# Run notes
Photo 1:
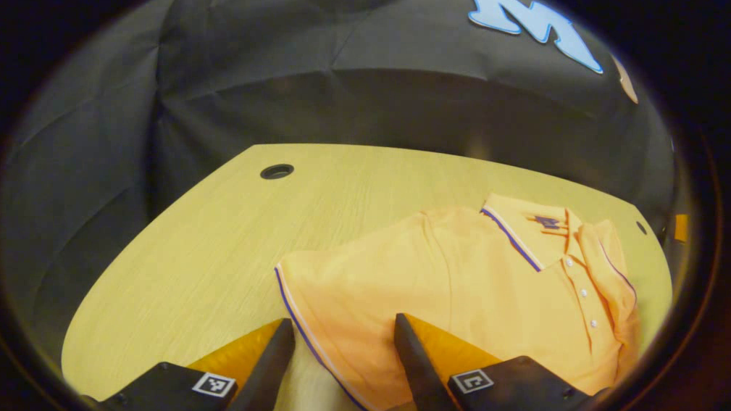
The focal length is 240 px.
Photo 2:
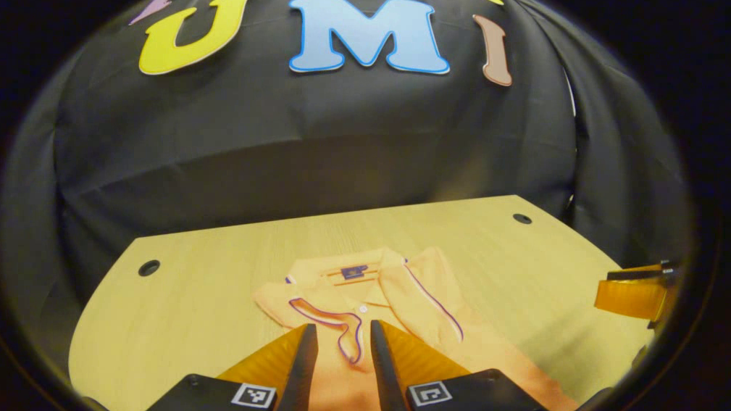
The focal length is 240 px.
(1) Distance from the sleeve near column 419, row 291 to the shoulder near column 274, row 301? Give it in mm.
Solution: approx 179 millimeters
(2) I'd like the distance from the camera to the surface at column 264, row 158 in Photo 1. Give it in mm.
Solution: Roughly 406 millimeters from the viewpoint.
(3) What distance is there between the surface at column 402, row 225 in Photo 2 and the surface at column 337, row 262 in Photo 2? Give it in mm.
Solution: approx 180 millimeters
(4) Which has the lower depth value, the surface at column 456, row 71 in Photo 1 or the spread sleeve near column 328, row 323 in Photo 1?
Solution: Going with the spread sleeve near column 328, row 323 in Photo 1.
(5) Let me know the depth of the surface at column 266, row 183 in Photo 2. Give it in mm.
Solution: Estimated at 474 millimeters.
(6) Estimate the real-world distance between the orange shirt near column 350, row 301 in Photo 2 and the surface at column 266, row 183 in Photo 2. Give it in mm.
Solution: Around 351 millimeters, point to point.
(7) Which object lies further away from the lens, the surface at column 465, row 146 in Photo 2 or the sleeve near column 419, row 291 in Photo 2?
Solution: The surface at column 465, row 146 in Photo 2 is farther.
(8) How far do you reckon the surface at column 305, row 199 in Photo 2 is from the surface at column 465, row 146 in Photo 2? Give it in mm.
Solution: Estimated: 422 millimeters.
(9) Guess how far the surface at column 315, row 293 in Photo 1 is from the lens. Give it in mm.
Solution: Estimated at 159 millimeters.
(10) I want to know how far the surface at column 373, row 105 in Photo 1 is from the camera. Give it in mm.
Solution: It's roughly 428 millimeters from the lens.
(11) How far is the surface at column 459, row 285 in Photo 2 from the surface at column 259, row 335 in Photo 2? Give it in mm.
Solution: Best guess: 277 millimeters.
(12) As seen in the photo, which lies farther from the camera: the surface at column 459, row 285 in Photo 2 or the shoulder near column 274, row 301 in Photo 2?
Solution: The surface at column 459, row 285 in Photo 2, it's more distant.
